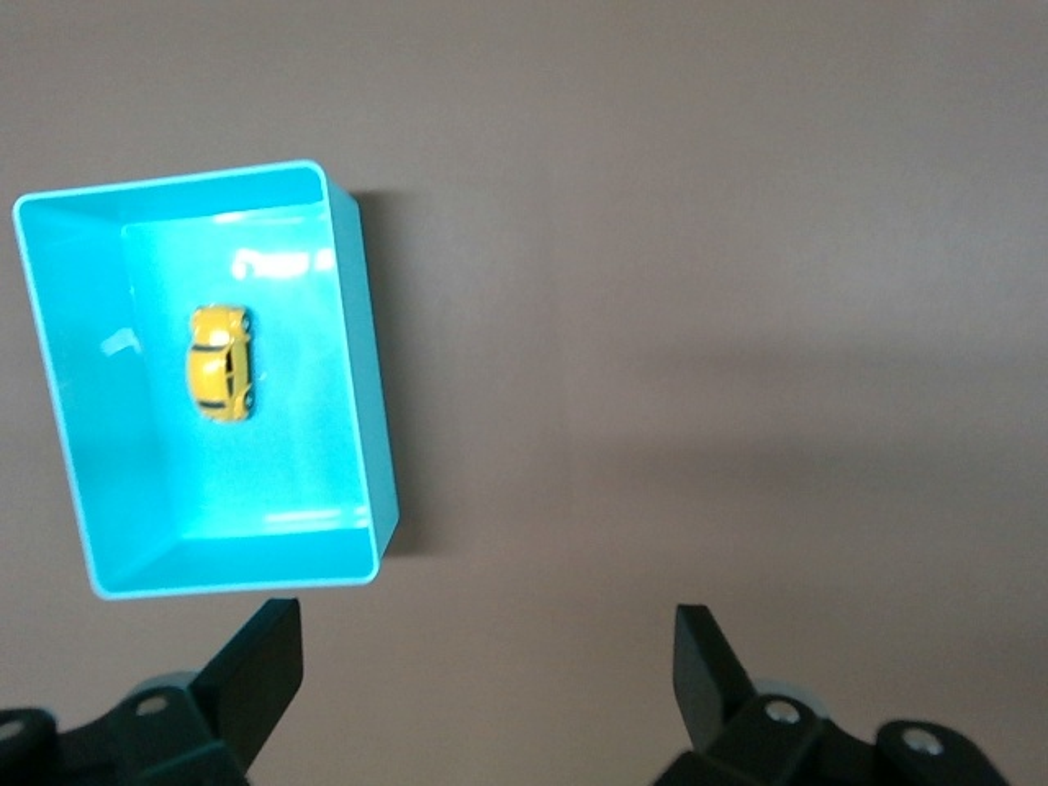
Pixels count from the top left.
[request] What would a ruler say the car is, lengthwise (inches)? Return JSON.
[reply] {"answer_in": 4.0}
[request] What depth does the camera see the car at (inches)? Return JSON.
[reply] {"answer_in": 21.5}
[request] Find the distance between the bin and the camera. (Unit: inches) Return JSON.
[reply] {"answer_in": 20.7}
